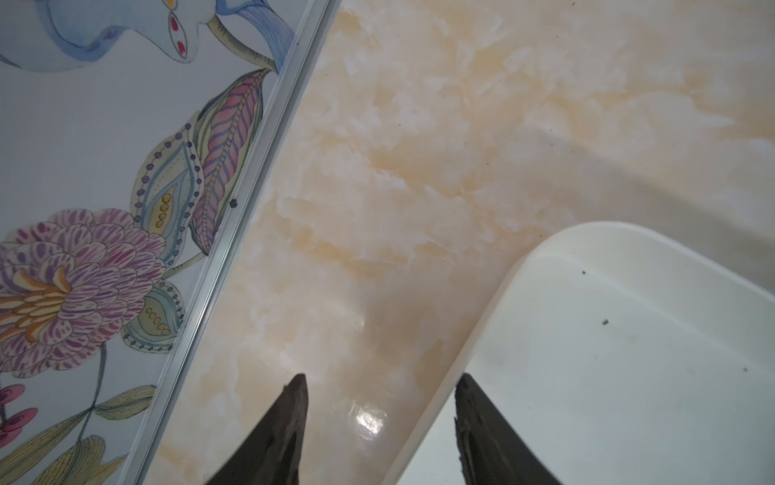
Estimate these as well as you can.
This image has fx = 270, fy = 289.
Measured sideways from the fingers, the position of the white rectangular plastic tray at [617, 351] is 9.5 centimetres to the right.
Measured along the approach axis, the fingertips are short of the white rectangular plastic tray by 1.7 centimetres.
